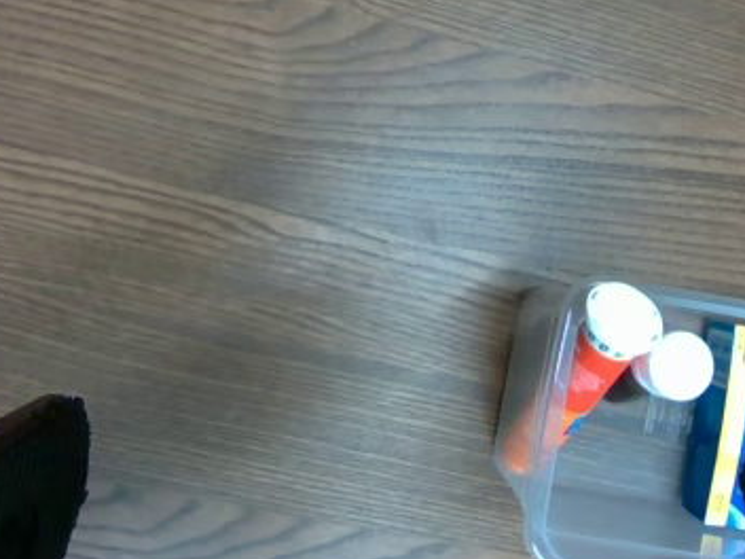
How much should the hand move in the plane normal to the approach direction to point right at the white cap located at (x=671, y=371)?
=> 4.4in right, 5.0in down.
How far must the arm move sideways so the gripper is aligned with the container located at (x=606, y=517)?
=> 4.5in right.
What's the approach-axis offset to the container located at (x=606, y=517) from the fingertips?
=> 8.2in.
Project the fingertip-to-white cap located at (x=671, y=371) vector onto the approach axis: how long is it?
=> 6.3in.
